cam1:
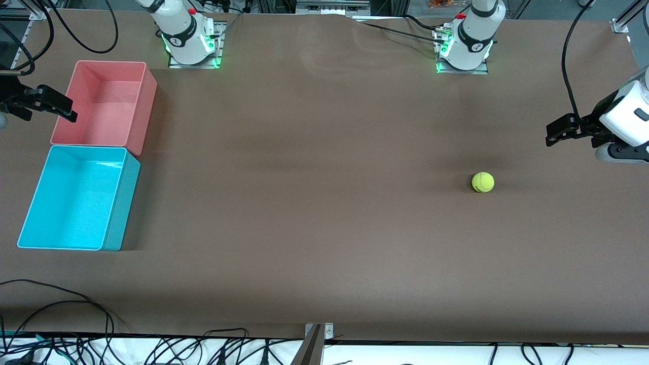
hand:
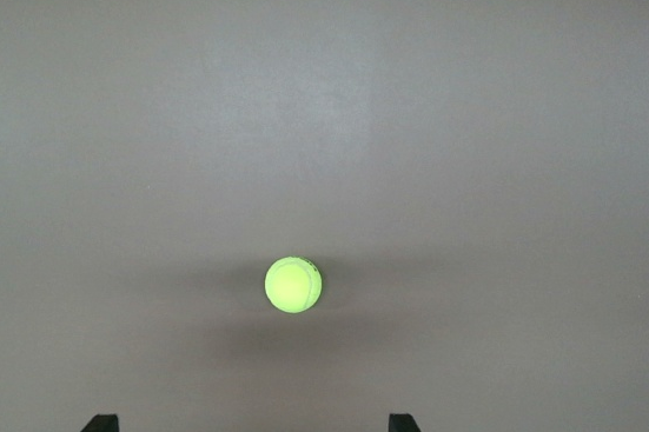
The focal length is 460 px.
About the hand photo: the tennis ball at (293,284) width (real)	6.4 centimeters
